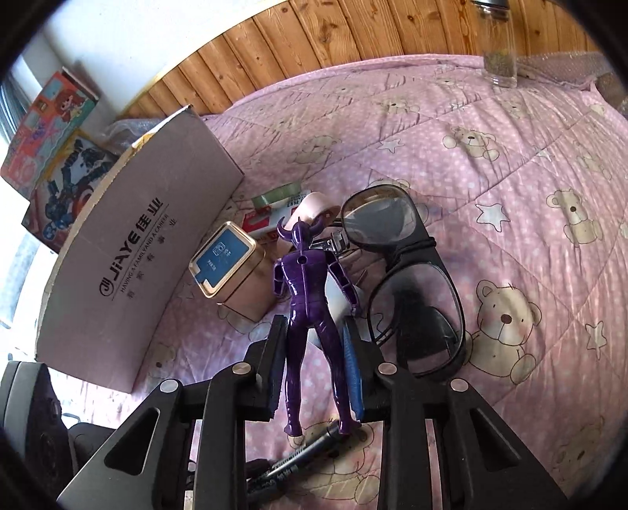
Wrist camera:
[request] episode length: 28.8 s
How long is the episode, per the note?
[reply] 28.8 s
[request] Estimate how far from the lens the pen located at x=302, y=455 is.
[reply] About 9.9cm.
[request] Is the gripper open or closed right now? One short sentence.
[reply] The gripper is partly closed, with its jaws on either side of the purple figure.
[request] How far away from the viewer does the spot at pixel x=514, y=253 sit?
[reply] About 12.0cm.
[request] The cardboard box located at x=137, y=255 — depth?
[reply] About 18.7cm.
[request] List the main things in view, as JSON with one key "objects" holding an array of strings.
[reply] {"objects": ["purple figurine", "dark-framed glasses", "black pen or marker", "gold container with blue label", "cardboard box", "colorful illustrated boxes", "glass jar", "pink bear-print bedding", "wooden headboard", "black gripper"]}
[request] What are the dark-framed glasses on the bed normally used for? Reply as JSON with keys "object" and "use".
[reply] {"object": "glasses", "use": "worn over the eyes to shield them or help with seeing"}
